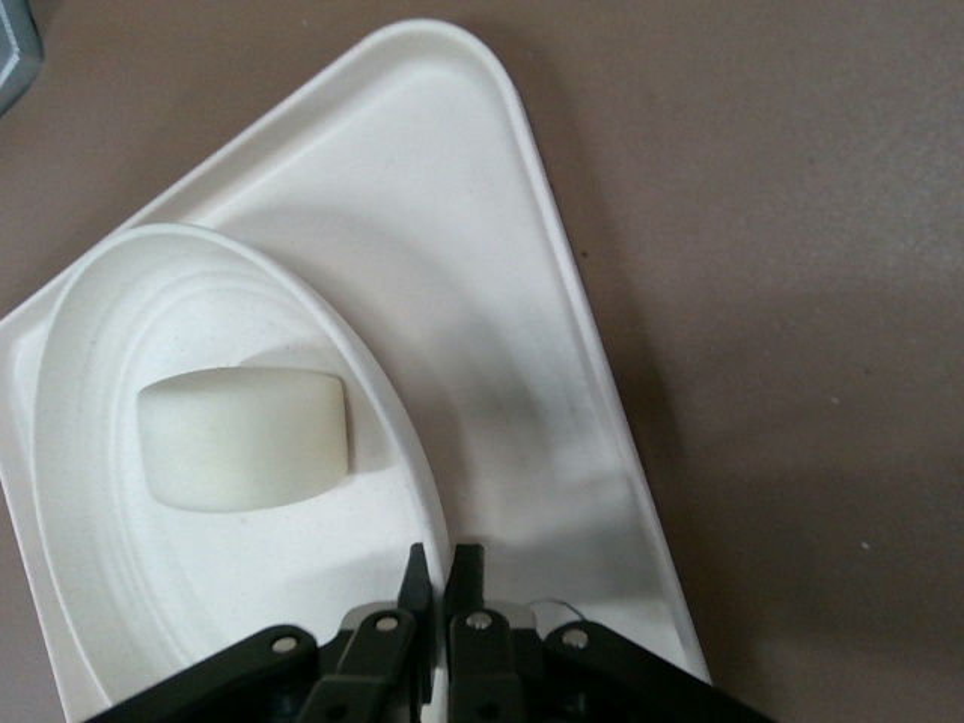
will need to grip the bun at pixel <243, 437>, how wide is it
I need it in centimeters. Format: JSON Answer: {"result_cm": 4.0}
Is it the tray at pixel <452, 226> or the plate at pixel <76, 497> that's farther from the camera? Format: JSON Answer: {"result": "plate"}
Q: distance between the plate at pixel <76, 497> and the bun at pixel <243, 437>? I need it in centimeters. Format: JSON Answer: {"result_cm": 13.4}
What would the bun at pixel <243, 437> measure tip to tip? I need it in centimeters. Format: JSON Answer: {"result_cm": 5.7}
